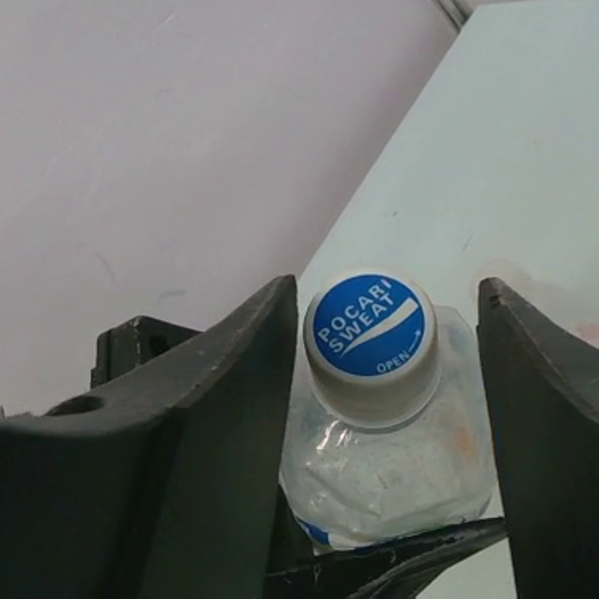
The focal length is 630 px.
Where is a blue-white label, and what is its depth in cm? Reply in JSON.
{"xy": [371, 319], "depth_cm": 15.4}
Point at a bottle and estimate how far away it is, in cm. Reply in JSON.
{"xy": [389, 451], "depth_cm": 18.2}
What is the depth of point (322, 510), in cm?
18.3
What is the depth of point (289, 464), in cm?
18.0
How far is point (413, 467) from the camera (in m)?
0.185
